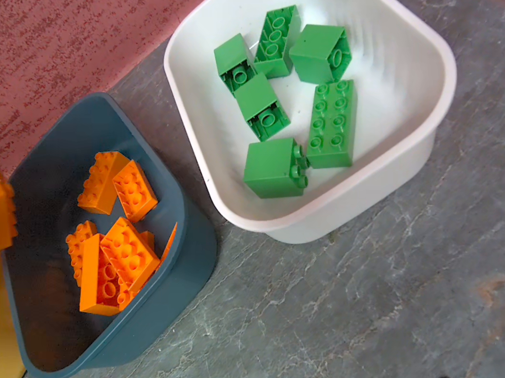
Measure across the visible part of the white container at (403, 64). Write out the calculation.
Physical span: about 16.4 cm
Edges: (203, 176), (404, 8)
Span in pixels = sqrt((404 - 203)^2 + (176 - 8)^2) = 262 px
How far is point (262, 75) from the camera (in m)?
0.281
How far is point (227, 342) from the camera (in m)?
0.243
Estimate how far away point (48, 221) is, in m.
0.362
